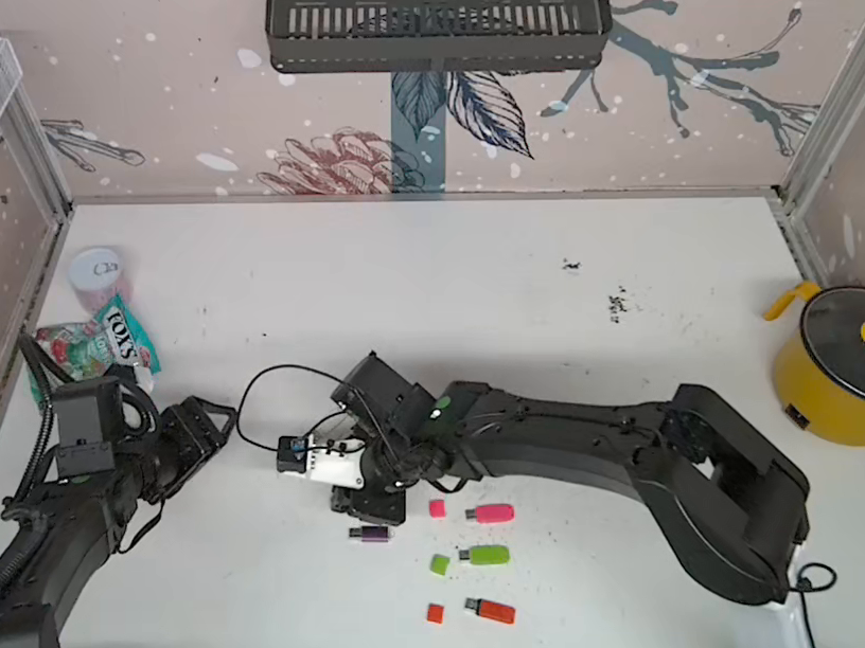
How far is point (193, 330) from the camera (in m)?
1.076
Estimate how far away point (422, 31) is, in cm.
106.3
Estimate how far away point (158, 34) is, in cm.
105.9
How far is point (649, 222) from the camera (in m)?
1.246
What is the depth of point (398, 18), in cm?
106.8
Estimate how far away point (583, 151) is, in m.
1.224
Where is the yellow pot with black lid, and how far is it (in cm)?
(859, 365), 92.5 cm
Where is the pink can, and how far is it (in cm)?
(99, 276), 107.5 cm
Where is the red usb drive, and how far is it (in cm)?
(476, 605), 83.3 cm
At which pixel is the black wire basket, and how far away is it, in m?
(407, 13), 1.081 m
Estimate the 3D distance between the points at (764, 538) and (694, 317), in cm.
60.7
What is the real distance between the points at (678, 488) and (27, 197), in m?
1.063
